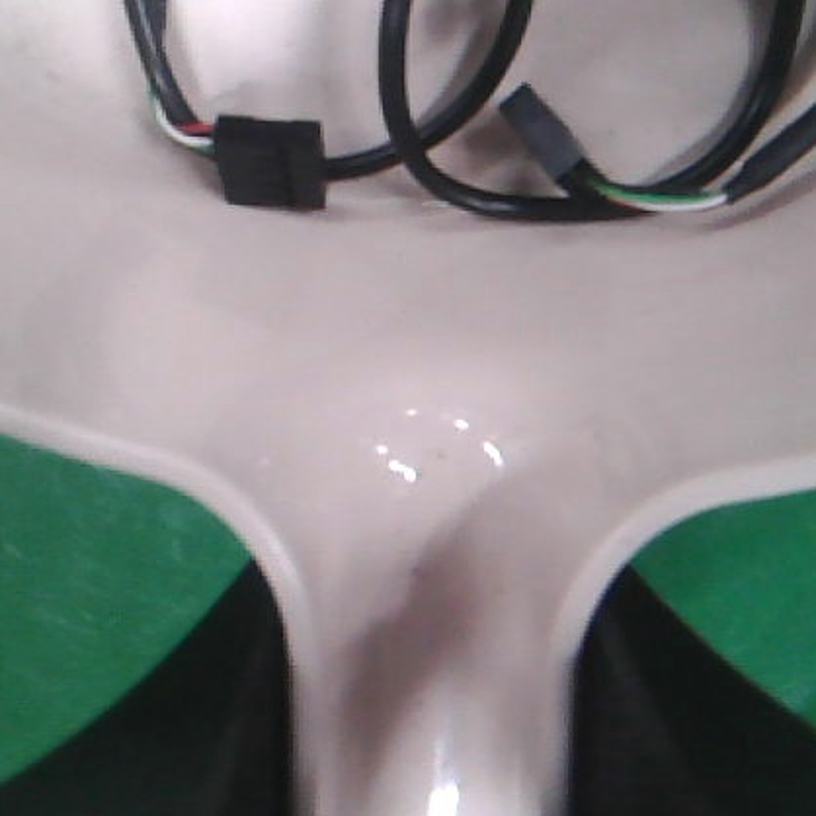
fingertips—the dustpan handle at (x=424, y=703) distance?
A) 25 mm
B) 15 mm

A)

